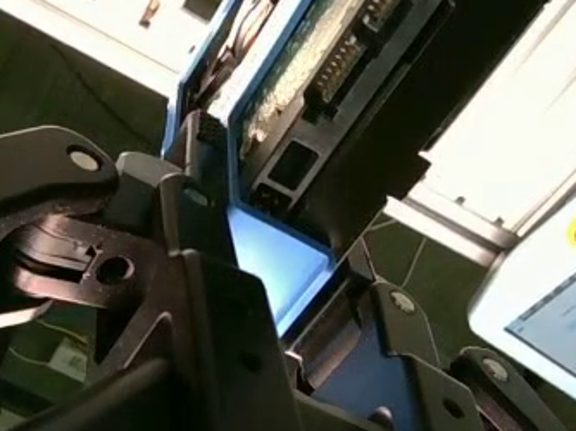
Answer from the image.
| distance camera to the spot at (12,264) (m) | 0.10 |
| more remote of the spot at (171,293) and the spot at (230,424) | spot at (171,293) |
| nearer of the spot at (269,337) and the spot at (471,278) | spot at (269,337) |
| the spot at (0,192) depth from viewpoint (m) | 0.09 |
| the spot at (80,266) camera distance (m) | 0.11 |
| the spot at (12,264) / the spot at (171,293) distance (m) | 0.03 |
